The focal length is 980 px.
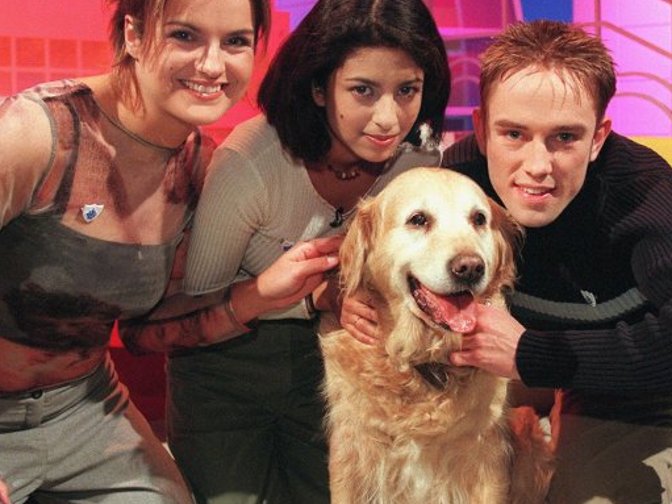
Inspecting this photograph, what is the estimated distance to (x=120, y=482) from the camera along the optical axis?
7.05ft

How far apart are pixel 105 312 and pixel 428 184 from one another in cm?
72

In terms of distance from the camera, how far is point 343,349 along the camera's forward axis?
80.2 inches

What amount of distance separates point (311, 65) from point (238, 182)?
1.00ft

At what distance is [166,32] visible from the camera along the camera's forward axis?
190 centimetres

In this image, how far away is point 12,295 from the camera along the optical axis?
1966 mm

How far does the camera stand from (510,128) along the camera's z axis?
2.04m

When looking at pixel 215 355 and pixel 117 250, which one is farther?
pixel 215 355

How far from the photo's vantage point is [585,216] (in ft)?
6.97

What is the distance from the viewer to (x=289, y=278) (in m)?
2.07

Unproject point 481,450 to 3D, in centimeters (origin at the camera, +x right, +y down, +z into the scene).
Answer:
(30, 41, 199)

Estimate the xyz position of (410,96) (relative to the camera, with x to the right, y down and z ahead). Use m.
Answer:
(0.17, -0.35, 2.18)

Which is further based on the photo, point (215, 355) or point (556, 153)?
point (215, 355)

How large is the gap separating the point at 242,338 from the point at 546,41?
101 cm

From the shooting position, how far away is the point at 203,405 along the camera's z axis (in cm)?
240

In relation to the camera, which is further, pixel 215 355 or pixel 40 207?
pixel 215 355

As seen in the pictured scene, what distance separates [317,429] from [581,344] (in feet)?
2.67

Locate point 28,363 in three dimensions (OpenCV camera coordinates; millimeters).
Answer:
(-625, 228, 2026)

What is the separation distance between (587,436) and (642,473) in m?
0.15

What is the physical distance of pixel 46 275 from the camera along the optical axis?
77.2 inches

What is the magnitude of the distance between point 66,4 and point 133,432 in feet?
12.7
